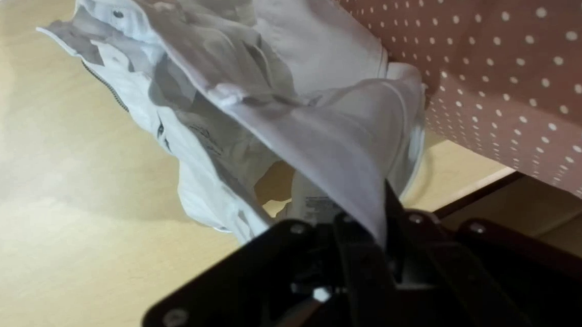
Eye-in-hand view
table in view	YES
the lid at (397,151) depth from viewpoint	not in the image
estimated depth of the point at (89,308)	50.4 centimetres
